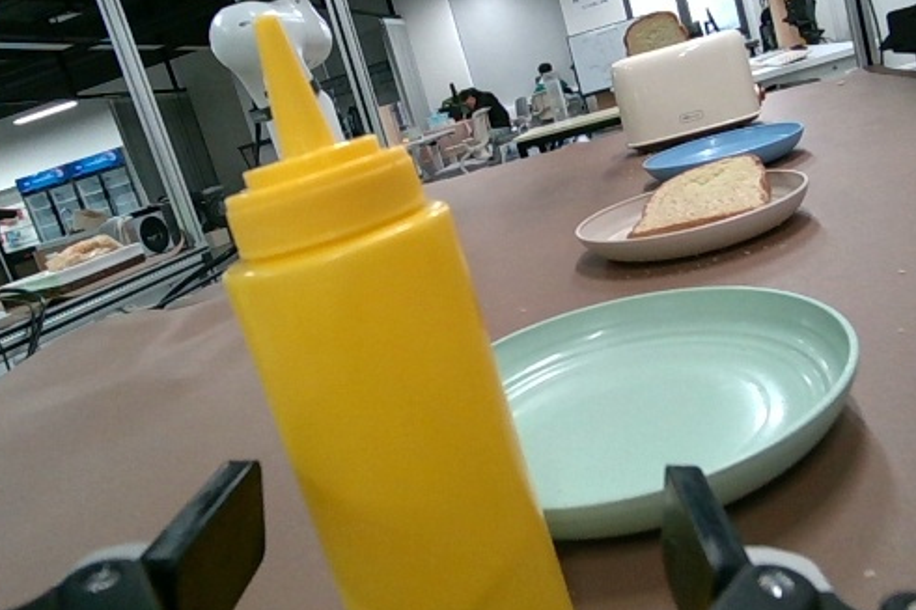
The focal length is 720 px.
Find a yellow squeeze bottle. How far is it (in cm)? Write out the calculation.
Location: (349, 286)
Edges: (266, 388), (479, 321)
Size in pixels = √((479 − 266)² + (388 − 321)²) = 223 px
Physical size ≈ 4.3 cm
Distance = focal length × physical size / size in pixels = 720 × 4.3 / 223 = 13.9 cm
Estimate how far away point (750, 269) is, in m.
0.482
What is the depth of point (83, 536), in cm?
36.2
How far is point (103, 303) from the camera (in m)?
1.671
